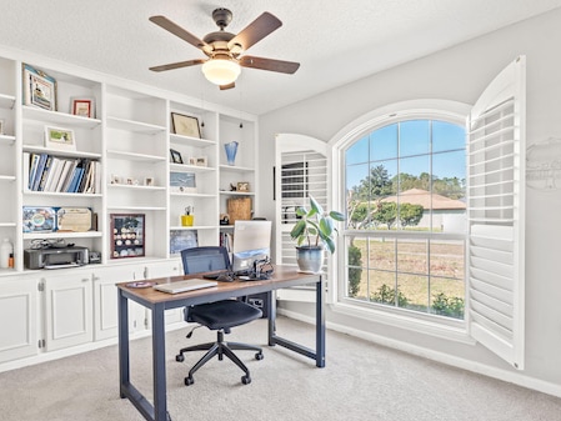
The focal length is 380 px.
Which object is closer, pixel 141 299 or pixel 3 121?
pixel 141 299

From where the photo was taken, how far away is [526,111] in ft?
9.33

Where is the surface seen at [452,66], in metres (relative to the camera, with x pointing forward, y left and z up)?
(3.25, -1.37, 1.16)

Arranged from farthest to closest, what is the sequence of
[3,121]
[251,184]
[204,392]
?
[251,184]
[3,121]
[204,392]

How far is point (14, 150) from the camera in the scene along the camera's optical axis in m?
2.99

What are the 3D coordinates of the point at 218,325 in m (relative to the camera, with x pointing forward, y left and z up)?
(2.62, 0.45, -0.81)

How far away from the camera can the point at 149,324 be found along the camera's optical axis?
3.70m

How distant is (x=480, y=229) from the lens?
2.93 metres

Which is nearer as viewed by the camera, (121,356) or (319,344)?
(121,356)

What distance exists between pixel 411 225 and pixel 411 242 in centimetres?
16

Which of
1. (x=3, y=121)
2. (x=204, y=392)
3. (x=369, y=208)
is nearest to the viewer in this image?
(x=204, y=392)

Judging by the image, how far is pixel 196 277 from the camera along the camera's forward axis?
2795 millimetres

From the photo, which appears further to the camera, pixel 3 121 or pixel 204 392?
pixel 3 121

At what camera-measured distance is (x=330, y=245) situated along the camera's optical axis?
3.34 m

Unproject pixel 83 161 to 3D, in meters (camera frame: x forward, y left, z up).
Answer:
(3.36, 1.86, 0.46)

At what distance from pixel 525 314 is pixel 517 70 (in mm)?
1632

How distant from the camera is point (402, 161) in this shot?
3689 millimetres

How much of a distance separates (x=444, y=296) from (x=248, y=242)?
1.84 m

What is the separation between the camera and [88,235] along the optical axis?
3320 mm

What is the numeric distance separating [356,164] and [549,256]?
182 centimetres

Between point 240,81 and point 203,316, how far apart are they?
7.73 ft

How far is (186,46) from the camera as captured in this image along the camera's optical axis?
117 inches

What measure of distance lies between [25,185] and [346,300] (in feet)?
10.6
